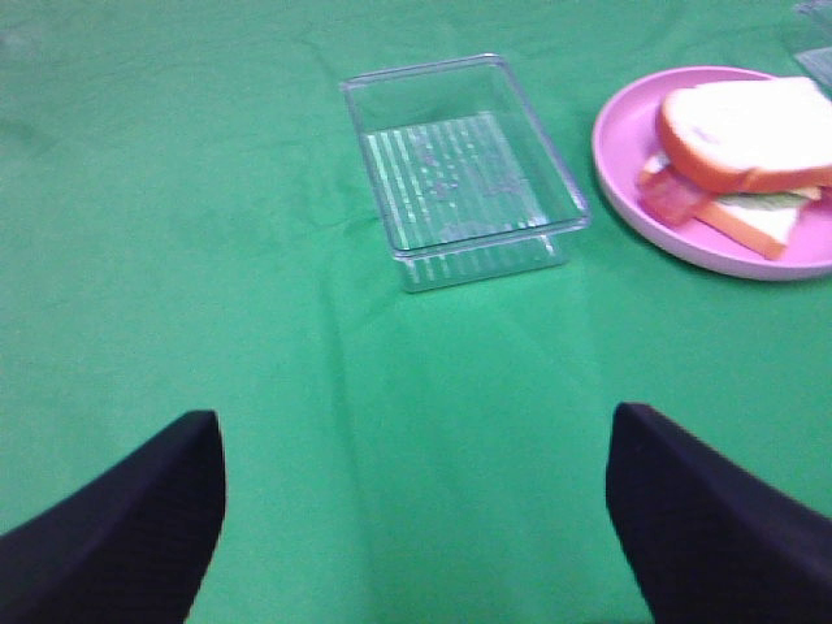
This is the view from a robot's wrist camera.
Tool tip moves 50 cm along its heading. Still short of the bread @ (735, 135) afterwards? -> No.
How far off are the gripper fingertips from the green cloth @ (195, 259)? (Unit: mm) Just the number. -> 375
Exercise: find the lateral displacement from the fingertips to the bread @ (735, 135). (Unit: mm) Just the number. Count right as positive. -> 226
